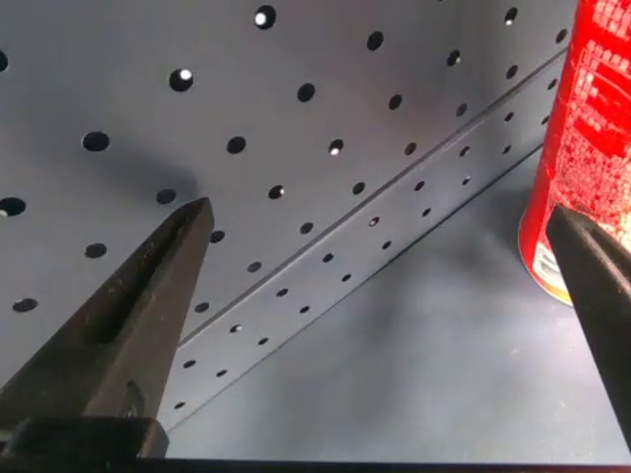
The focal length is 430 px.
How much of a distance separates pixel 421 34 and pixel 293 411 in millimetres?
161

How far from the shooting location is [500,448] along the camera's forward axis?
0.160 meters

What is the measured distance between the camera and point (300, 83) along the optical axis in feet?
0.407

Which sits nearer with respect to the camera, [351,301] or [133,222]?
[133,222]

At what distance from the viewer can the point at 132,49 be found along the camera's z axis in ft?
0.319

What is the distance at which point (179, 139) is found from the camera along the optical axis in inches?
4.65

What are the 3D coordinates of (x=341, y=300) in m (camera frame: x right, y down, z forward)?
(0.013, 0.031, 0.209)

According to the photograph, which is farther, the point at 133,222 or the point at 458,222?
the point at 458,222

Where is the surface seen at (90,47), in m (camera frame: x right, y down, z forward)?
(-0.047, -0.040, 0.093)

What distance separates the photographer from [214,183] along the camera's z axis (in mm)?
133

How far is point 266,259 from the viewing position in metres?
0.168

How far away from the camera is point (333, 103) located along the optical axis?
134 mm

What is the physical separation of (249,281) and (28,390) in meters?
0.101

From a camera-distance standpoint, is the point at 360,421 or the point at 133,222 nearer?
the point at 133,222

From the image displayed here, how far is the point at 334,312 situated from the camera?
0.208 m

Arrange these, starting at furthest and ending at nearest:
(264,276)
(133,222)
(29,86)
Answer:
(264,276), (133,222), (29,86)

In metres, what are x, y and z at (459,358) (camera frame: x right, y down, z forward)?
(0.063, 0.053, 0.182)

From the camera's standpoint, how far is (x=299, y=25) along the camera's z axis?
0.365ft

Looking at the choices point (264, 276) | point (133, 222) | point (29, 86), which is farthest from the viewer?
point (264, 276)

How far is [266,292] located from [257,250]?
0.078 feet

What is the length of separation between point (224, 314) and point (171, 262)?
3.00 inches

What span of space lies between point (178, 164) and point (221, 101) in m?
0.022

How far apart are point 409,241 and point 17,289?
0.154m
